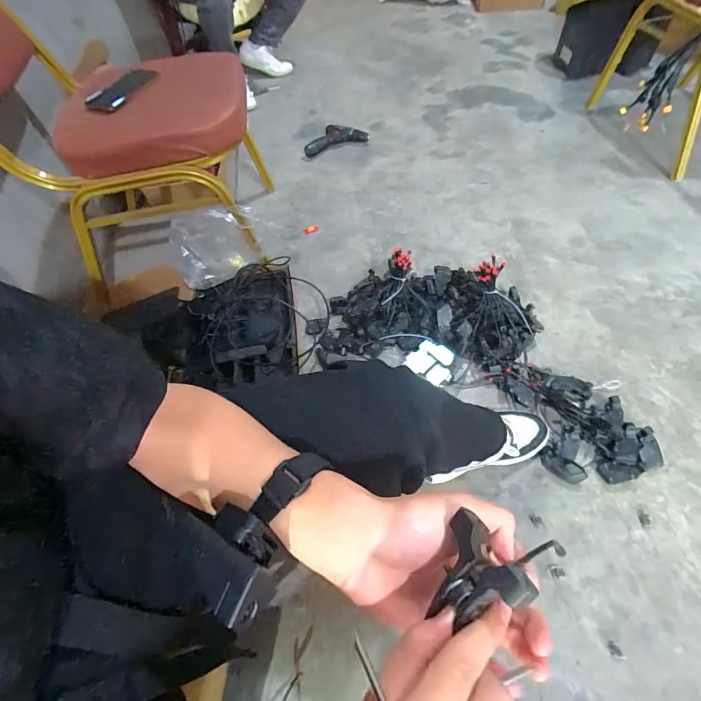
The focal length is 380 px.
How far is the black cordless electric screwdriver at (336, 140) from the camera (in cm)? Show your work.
Opposite edges: (304, 152), (368, 133)
True size parallel to the image plane ≈ 26.6 cm
Size in the image = sqrt((368 - 304)^2 + (152 - 133)^2) = 67 px
Distance from the camera = focal length * true size / size in the image = 380 * 26.6 / 67 = 150.9 cm
